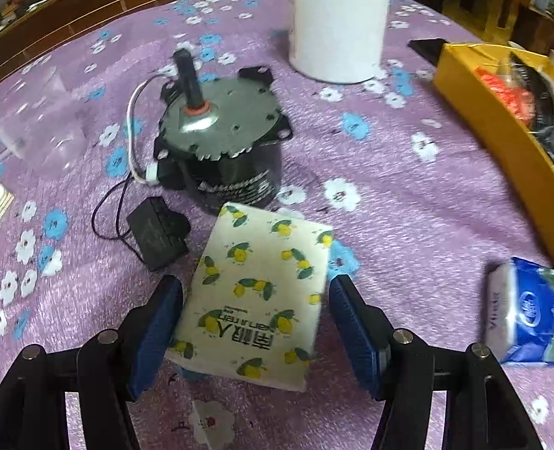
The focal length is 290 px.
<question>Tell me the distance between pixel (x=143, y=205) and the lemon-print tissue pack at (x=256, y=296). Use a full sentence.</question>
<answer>The 3D distance between pixel (x=143, y=205) and the lemon-print tissue pack at (x=256, y=296) comes to 2.9 inches.</answer>
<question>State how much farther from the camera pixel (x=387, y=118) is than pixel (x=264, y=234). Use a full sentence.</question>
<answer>The depth of pixel (x=387, y=118) exceeds that of pixel (x=264, y=234) by 2.5 inches.</answer>
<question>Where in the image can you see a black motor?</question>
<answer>(x=219, y=134)</answer>
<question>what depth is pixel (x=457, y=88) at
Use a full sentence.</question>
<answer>Looking through the camera, pixel (x=457, y=88) is about 6.8 inches away.</answer>
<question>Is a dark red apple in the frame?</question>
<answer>Nope.</answer>
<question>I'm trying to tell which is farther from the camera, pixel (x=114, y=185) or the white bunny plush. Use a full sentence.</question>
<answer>This image doesn't seem to have a white bunny plush in it.</answer>
